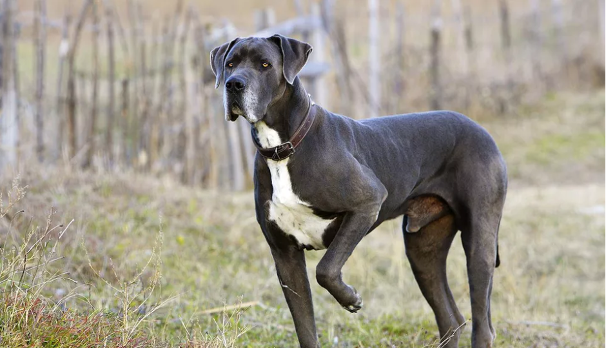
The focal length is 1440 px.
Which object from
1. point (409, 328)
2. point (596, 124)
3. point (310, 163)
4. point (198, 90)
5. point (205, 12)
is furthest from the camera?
point (205, 12)

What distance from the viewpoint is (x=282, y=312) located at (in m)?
11.4

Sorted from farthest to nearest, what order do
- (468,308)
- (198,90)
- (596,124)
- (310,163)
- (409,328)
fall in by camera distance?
(596,124)
(198,90)
(468,308)
(409,328)
(310,163)

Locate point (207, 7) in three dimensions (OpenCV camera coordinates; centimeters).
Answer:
(-346, -601, 5200)

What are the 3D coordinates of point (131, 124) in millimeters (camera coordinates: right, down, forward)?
(-2379, -690, 20000)

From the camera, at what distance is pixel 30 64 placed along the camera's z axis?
33.2 m

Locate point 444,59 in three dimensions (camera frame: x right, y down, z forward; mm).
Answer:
(3134, -2542, 31875)

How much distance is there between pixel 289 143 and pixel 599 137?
835 inches

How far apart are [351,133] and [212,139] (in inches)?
440

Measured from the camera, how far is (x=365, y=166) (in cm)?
831

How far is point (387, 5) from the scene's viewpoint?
34.8m

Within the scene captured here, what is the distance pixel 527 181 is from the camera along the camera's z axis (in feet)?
79.9

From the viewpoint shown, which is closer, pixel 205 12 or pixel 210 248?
pixel 210 248

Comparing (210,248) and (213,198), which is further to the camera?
(213,198)

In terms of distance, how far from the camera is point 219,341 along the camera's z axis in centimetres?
739

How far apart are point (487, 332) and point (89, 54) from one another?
27.3 m

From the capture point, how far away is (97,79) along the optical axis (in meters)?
18.0

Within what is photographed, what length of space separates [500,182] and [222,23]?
1328 cm

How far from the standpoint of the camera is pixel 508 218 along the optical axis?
58.9 feet

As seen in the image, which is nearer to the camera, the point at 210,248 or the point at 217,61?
the point at 217,61

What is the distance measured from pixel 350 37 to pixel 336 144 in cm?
3365

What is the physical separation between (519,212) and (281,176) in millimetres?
10963

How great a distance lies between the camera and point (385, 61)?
3020 cm
